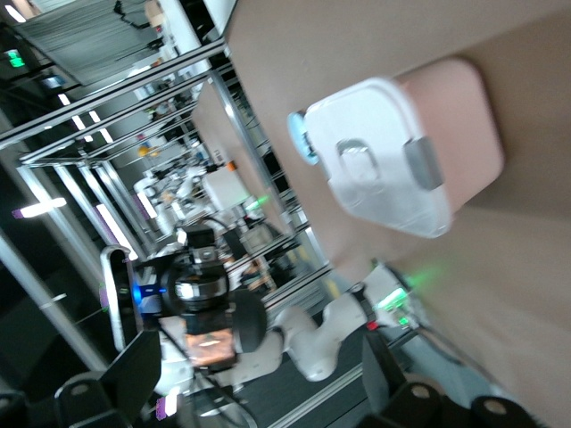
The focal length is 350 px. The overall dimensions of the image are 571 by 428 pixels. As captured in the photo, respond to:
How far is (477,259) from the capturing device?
0.668 m

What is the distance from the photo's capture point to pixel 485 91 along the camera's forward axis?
0.466 metres

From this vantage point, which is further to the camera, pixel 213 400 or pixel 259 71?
pixel 259 71

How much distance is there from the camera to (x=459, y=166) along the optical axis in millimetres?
456

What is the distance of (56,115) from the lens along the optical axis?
1286 mm

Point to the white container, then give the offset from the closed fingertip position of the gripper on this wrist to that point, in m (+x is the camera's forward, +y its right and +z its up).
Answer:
[384,151], offset (0.317, 0.145, 0.149)

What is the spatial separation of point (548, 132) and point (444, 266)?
16.95 inches

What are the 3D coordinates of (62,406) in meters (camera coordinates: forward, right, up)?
(0.099, -0.065, -0.055)

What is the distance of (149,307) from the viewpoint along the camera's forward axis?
0.465 metres

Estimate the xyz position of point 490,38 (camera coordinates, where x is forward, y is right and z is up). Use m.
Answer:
(0.425, 0.252, 0.220)

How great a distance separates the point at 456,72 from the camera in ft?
1.464

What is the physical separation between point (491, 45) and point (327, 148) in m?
0.301

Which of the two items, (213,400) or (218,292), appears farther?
(213,400)

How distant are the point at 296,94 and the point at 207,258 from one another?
75.7cm

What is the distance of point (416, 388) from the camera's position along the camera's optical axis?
0.106 m

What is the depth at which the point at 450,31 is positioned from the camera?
46.9 centimetres

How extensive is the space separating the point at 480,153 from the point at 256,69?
39.54 inches

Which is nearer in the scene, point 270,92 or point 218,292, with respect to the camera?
point 218,292
